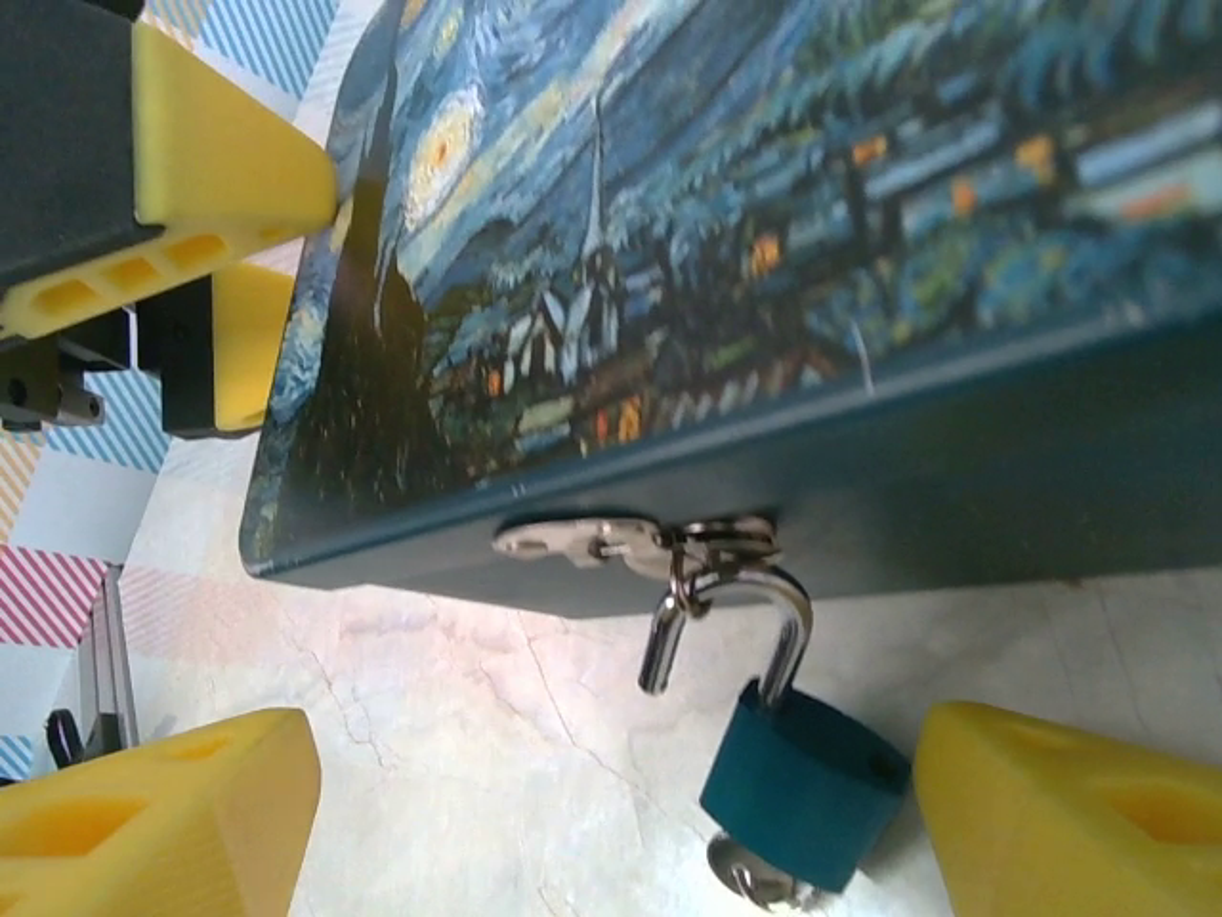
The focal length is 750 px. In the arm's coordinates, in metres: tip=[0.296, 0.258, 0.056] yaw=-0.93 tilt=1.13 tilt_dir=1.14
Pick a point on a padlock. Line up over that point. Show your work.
Padlock: at (808, 784)
Spot straight below the gripper: (721, 754)
Offset right in the image ≈ 0.013 m
Offset up in the image ≈ -0.005 m
Image right, in the arm's axes = (cos(yaw), sin(yaw)) = (cos(-0.93), sin(-0.93)) = (0.598, -0.802)
Image up, in the arm's axes = (-sin(yaw), cos(yaw)) = (0.802, 0.598)
Move = offset right × image right + offset up × image up = 0.013 × (0.598, -0.802) + (-0.005) × (0.802, 0.598) = (0.004, -0.013) m
New position = tip + move = (0.296, 0.258) + (0.004, -0.013) = (0.300, 0.245) m
Distance to move = √(0.004² + (-0.013)²) = 0.014 m
Lined up already (within 0.02 m)? 0.014 < 0.02, so yes
